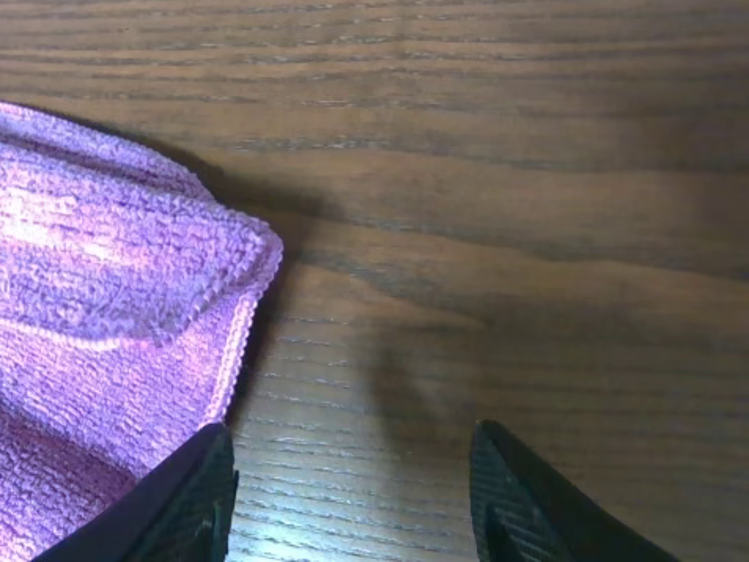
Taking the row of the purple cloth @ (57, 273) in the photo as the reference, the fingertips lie below it.
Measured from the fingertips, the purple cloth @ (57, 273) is 11cm away.
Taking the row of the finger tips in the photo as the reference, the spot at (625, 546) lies below it.
